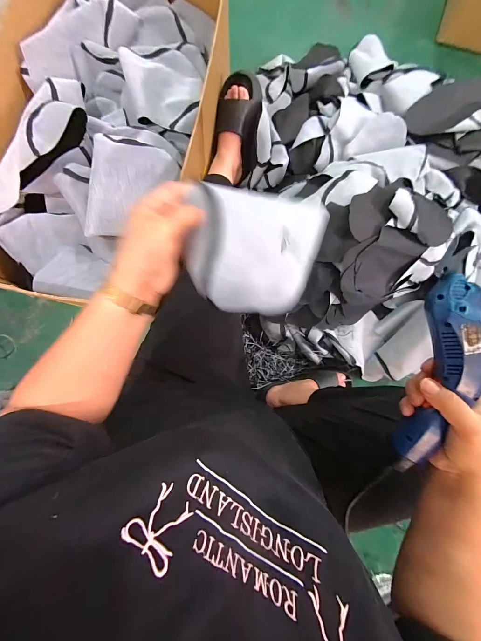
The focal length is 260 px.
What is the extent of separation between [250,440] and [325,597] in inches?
4.81

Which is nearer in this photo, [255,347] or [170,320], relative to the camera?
[170,320]

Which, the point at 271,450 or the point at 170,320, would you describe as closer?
the point at 271,450

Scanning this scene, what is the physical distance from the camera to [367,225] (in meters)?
0.59

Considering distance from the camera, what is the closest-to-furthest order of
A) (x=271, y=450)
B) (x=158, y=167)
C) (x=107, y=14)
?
(x=271, y=450), (x=158, y=167), (x=107, y=14)

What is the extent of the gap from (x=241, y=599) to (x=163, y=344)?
0.39m

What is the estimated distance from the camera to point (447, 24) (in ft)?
2.73

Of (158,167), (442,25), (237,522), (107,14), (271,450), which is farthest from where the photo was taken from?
(442,25)

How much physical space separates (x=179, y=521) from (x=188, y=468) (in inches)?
1.32

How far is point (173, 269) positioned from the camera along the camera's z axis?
0.30m

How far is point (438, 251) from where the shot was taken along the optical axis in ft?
2.15

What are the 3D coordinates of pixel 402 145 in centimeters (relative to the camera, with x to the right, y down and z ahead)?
(42.5, -46.1, 69.1)

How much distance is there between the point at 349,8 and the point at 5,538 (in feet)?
4.76

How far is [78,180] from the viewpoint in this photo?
1.690 feet

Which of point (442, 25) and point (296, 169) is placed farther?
point (442, 25)

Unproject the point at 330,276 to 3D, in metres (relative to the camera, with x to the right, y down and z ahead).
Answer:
(0.211, -0.105, 0.620)

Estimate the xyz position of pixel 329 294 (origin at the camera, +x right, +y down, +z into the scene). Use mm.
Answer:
(214, -62, 634)

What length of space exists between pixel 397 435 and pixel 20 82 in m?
0.99

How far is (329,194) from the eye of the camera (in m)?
0.60

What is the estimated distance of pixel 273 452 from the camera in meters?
0.27

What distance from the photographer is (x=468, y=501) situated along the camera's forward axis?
0.26m

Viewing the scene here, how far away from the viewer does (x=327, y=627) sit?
17.9 centimetres

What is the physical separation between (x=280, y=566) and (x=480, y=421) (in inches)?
8.91
